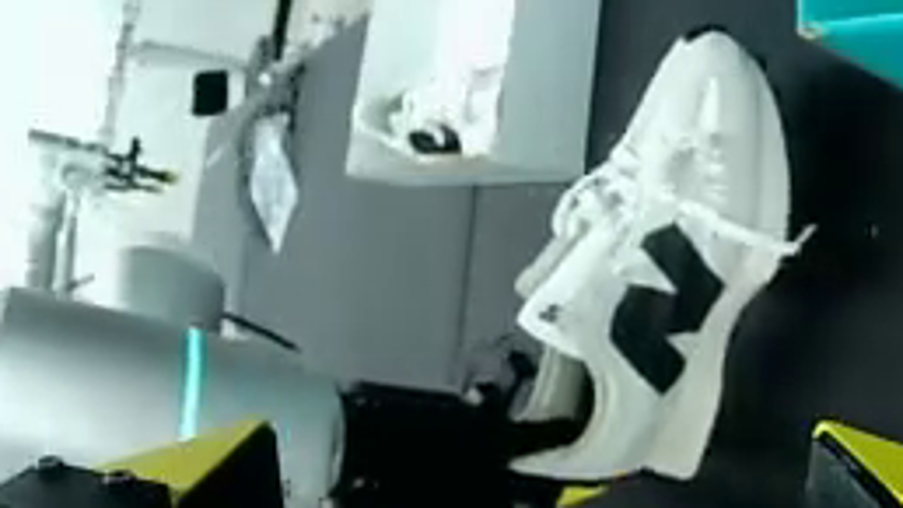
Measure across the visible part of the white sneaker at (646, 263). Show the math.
Real span ≈ 12.1 cm
Edge pixels: (556, 223), (741, 307)
Apparent span = √((741 - 556)² + (307 - 223)²) = 203 px
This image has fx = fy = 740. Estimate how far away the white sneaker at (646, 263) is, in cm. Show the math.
Depth = focal length · real span / apparent span = 740 · 12.1 / 203 = 44.1 cm
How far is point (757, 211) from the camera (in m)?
0.394
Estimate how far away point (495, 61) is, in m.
0.853
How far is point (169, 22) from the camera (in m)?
4.463
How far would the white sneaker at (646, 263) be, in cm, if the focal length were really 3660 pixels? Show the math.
Depth = focal length · real span / apparent span = 3660 · 12.1 / 203 = 218.2 cm
